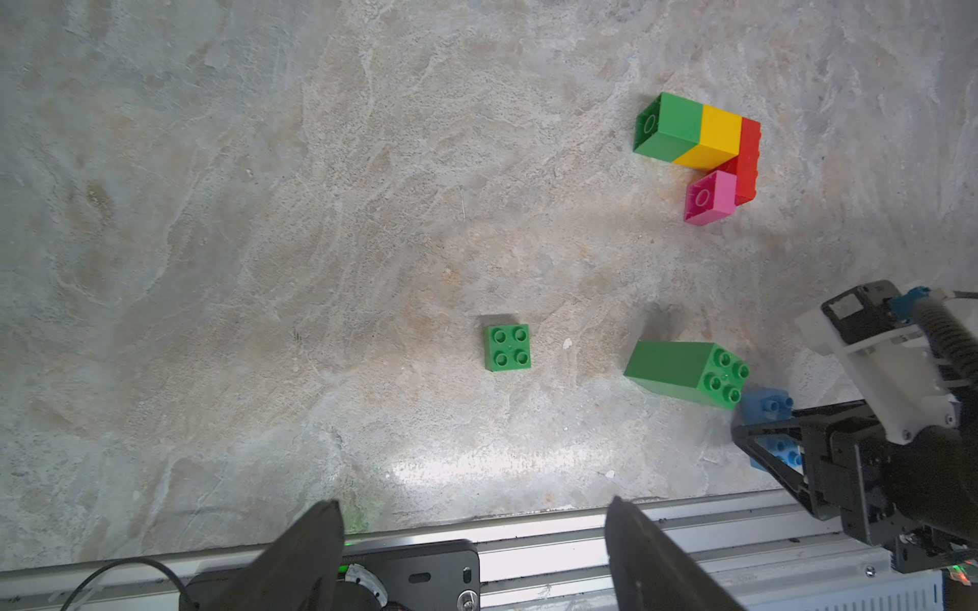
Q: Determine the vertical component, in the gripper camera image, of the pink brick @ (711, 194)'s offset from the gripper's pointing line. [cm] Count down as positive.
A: -4.8
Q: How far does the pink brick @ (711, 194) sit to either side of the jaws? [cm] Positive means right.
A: +20.0
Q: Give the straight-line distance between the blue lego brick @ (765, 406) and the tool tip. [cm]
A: 33.4
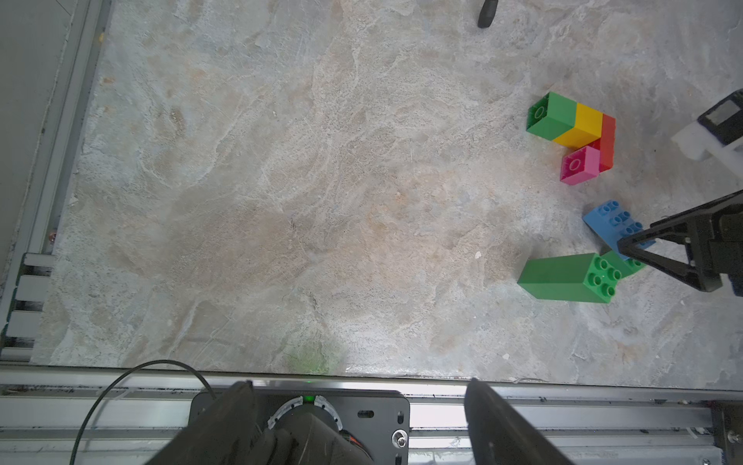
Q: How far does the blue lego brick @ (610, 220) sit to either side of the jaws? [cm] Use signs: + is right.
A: +30.1
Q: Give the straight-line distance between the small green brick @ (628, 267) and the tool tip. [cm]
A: 37.4
